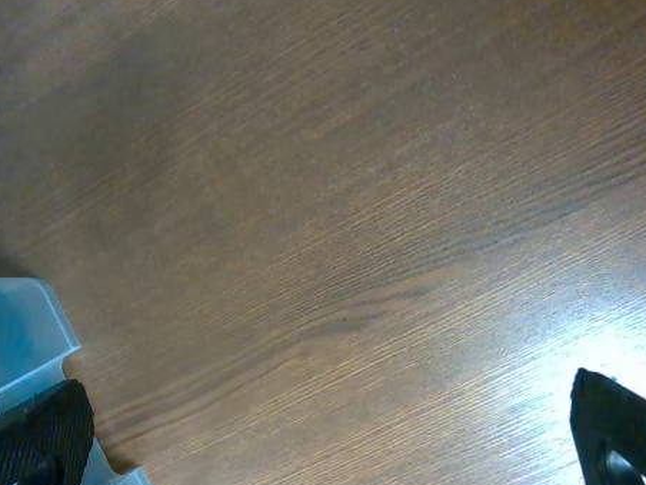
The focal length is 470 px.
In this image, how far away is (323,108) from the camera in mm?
334

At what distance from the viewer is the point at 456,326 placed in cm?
32.8

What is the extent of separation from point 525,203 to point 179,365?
0.906 feet

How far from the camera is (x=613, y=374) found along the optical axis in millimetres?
320

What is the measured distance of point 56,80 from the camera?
0.353 meters

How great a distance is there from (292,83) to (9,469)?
0.308 meters

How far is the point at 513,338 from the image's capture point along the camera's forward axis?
1.066ft

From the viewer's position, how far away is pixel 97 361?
1.162 ft

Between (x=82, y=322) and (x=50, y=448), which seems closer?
(x=50, y=448)

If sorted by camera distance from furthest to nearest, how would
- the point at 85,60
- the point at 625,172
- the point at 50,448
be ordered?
the point at 85,60
the point at 625,172
the point at 50,448

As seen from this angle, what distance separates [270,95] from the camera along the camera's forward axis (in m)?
0.337

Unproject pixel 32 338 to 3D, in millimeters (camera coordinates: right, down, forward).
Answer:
(-221, 73, 344)

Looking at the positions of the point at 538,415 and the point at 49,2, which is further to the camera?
the point at 49,2

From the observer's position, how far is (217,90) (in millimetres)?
341

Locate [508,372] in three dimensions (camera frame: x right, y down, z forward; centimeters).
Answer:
(12.8, 9.0, 32.6)

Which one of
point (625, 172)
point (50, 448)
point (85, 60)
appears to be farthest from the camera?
point (85, 60)

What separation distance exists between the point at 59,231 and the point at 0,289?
2.29 inches

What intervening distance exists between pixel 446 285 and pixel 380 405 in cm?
9.8

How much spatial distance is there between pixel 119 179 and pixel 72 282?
0.291ft

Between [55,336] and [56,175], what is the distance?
126 mm

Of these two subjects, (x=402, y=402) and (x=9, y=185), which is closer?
(x=402, y=402)

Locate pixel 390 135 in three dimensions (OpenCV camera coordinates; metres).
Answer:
(0.048, -0.076, 0.330)

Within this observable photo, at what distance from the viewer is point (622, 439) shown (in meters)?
0.073
